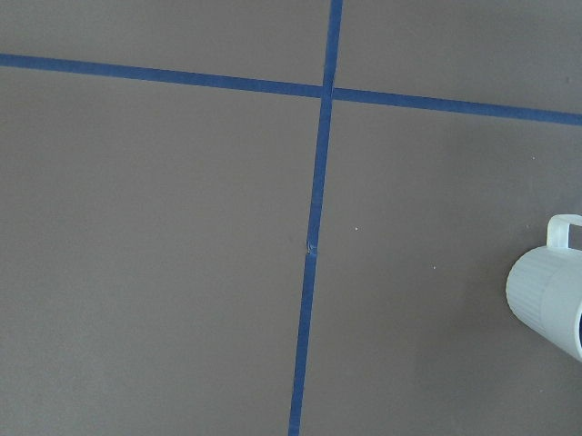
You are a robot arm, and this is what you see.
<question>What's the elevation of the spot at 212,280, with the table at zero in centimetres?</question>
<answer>~0.0 centimeters.</answer>
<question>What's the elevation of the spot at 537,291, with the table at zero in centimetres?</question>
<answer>~4.6 centimeters.</answer>
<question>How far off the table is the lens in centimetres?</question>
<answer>~36.1 centimeters.</answer>
